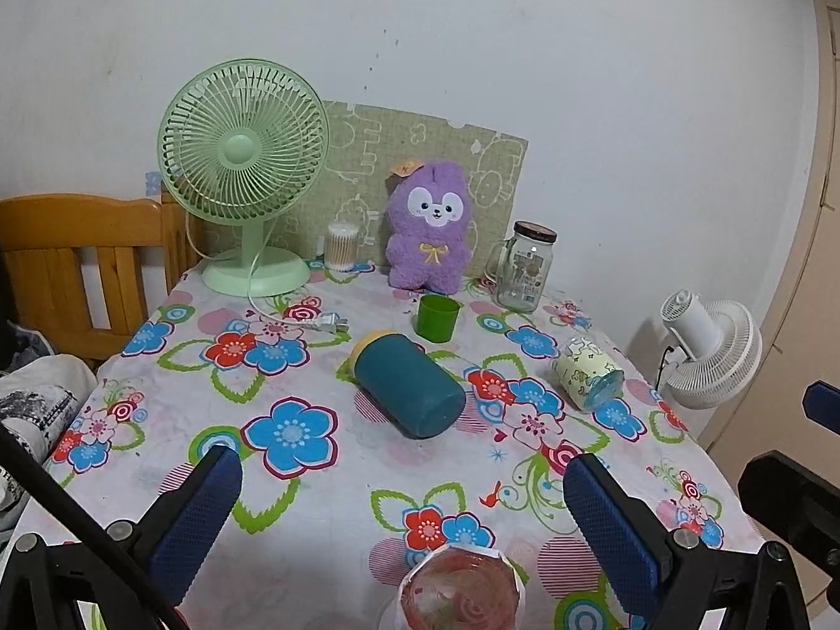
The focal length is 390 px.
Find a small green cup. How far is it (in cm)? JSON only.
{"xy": [438, 317], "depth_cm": 47.3}
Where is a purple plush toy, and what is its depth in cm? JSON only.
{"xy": [430, 228], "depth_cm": 58.1}
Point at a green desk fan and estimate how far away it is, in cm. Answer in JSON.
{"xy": [246, 177], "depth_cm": 40.0}
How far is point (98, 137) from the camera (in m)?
0.474
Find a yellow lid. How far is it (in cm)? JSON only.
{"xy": [360, 347], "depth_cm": 36.9}
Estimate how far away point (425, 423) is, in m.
0.320
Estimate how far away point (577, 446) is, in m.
0.354
